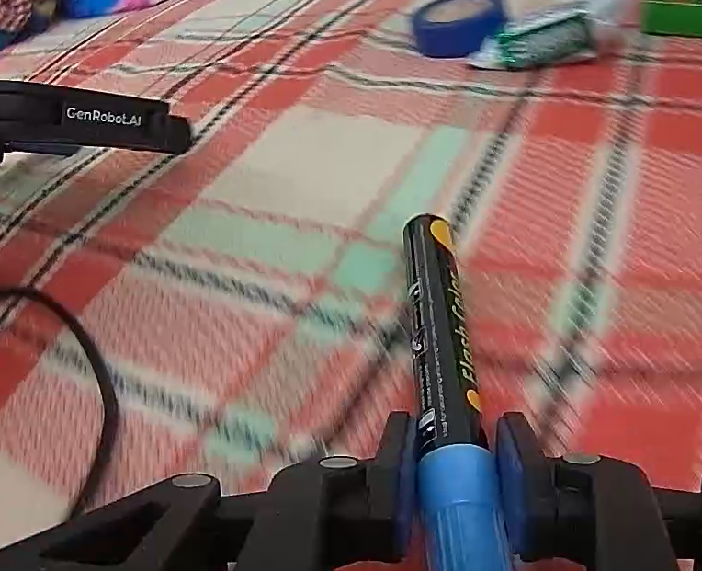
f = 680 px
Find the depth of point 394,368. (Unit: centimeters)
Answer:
18.6 cm
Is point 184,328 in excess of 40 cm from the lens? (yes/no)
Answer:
No
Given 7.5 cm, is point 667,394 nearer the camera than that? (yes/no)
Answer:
No
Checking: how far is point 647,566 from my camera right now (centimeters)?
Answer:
6.4 cm
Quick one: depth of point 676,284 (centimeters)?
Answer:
18.9 cm
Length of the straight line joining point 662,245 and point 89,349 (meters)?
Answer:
0.191 m
